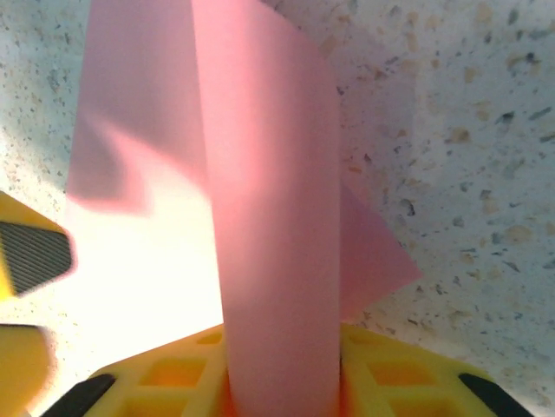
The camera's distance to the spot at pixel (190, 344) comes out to 7.6 cm.
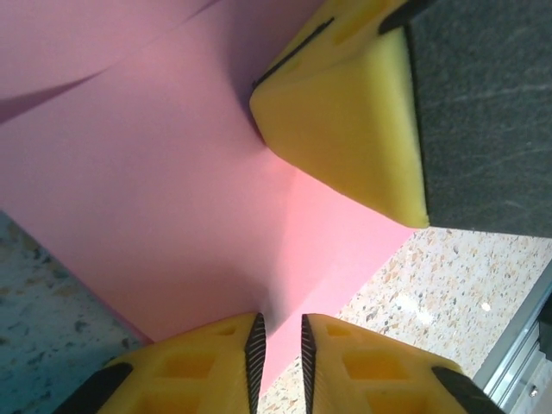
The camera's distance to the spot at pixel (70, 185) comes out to 6.0 cm.
